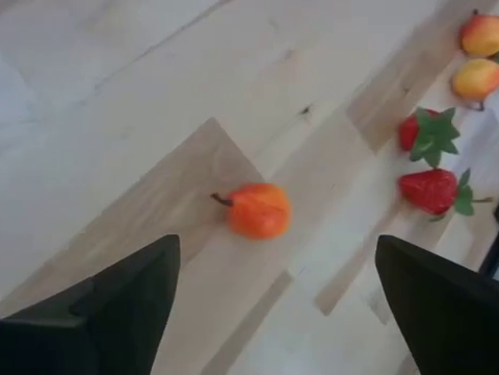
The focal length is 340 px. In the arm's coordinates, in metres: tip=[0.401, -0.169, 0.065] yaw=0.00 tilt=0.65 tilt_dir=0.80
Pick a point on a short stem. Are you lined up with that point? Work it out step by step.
Short stem: pixel (220, 200)
Where the gripper would land, going straight down: (208, 240)
Error right in the image ≈ 0.001 m
Error up in the image ≈ 0.020 m
Image right, in the arm's axes = (cos(yaw), sin(yaw)) = (cos(0.00), sin(0.00)) = (1.000, 0.000)
Image up, in the arm's axes = (-sin(yaw), cos(yaw)) = (0.000, 1.000)
Move = error right × image right + error up × image up = 0.001 × (1.000, 0.000) + 0.020 × (0.000, 1.000) = (0.001, 0.020) m
Target = tip + move = (0.401, -0.169) + (0.001, 0.020) = (0.402, -0.149) m
Distance to move = √(0.001² + 0.020²) = 0.02002 m
Lined up (within 0.02 m)? 0.02002 ≥ 0.02, so no
